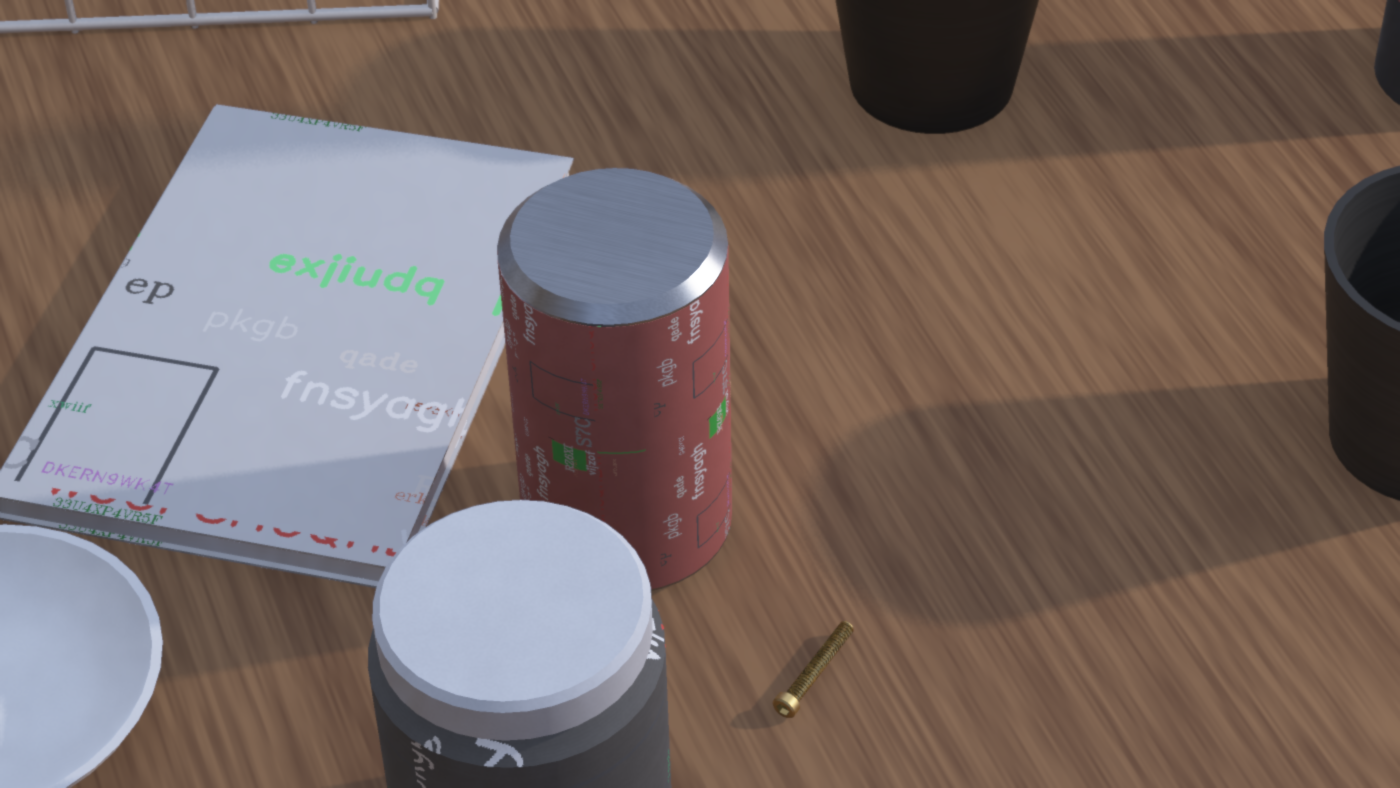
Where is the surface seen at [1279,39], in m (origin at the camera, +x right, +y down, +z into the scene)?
(0.218, -0.133, 1.041)

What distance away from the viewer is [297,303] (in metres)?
0.93

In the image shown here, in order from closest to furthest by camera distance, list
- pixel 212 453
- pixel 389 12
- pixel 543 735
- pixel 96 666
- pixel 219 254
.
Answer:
1. pixel 543 735
2. pixel 96 666
3. pixel 212 453
4. pixel 219 254
5. pixel 389 12

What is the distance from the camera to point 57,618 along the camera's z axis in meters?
0.84

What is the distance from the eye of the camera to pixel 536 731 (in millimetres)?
687

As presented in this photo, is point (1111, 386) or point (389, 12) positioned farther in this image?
point (389, 12)

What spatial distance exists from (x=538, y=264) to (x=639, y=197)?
40 mm

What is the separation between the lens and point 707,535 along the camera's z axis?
2.776 ft

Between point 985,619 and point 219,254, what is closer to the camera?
point 985,619

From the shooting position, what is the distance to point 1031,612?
2.770 feet

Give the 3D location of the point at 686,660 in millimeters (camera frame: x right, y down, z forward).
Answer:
(-4, 80, 834)

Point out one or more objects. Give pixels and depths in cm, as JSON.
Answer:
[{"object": "jar", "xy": [519, 655], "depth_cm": 69.1}, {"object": "bolt", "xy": [811, 672], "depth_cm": 82.2}]

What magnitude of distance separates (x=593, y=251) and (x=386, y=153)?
224 mm

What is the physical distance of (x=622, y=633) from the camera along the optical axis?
2.281 ft

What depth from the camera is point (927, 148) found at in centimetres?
100.0

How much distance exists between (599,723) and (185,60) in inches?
17.30

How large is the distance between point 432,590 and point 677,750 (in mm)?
132

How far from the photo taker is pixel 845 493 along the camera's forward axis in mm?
881
